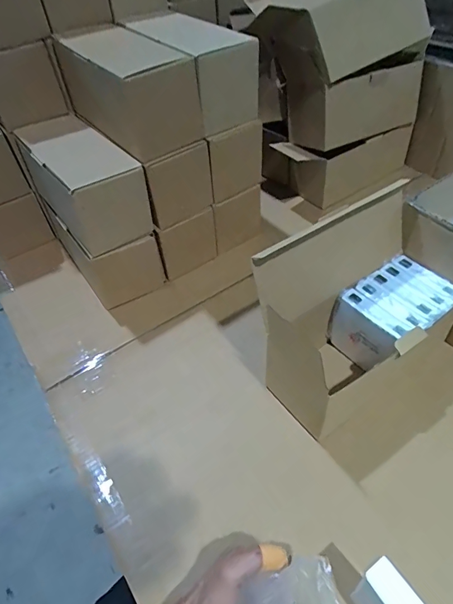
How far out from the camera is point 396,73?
636 millimetres

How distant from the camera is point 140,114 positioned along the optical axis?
0.443 metres

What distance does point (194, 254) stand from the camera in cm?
62.1

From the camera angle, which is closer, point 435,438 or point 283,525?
point 283,525

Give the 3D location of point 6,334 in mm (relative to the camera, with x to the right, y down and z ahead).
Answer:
(-889, 132, 1606)

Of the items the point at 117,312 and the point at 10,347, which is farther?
the point at 10,347

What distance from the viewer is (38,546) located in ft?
3.491

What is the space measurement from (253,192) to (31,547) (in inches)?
43.17

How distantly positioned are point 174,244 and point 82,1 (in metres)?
0.424

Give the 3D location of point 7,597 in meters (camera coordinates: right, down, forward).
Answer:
(-0.548, 0.738, 0.995)

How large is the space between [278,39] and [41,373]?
1.930 feet

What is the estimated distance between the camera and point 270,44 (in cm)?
60.7

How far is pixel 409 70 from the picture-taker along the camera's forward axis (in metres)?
0.647

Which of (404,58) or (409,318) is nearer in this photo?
(409,318)

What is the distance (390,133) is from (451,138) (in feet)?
0.393

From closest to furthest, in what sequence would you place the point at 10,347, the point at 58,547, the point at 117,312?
the point at 117,312, the point at 58,547, the point at 10,347

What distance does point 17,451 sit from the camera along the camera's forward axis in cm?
124.5

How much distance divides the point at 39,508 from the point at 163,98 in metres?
1.154

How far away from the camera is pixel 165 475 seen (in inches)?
16.59

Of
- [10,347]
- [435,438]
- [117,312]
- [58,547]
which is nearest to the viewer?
[435,438]

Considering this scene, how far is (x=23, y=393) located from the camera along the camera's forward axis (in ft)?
4.534

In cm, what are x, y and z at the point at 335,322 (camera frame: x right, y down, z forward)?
(12.8, 2.4, 46.8)

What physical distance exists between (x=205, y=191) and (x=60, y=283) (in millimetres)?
277
